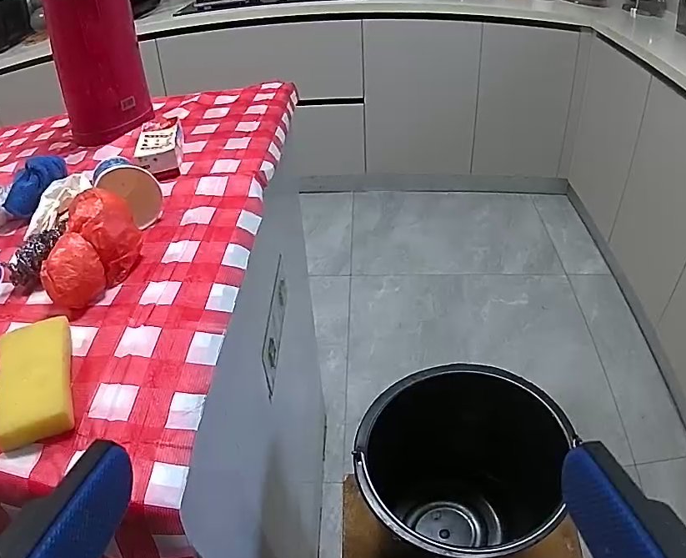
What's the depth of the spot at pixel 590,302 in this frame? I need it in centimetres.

around 159.7cm

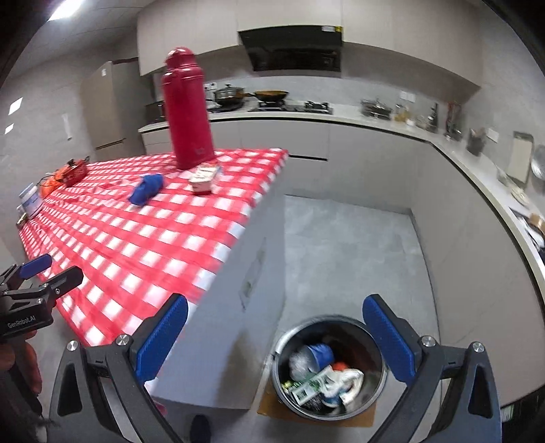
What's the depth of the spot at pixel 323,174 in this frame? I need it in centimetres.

around 176.0cm

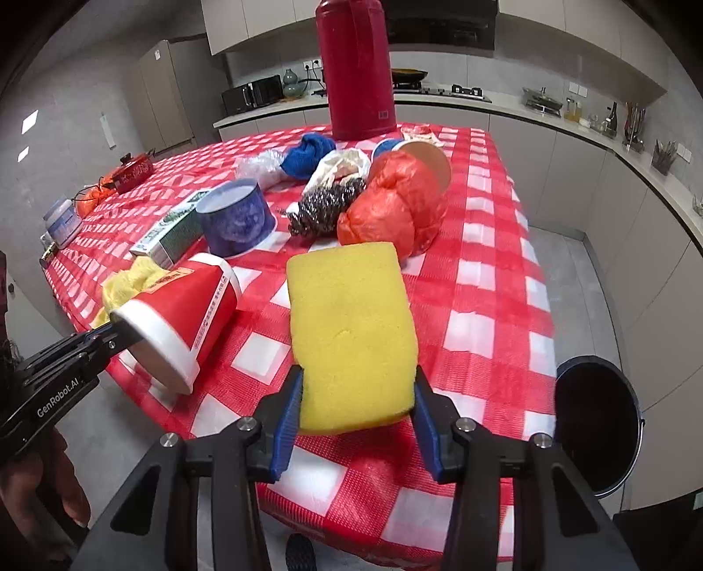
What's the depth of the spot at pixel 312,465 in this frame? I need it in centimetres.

around 11.9cm

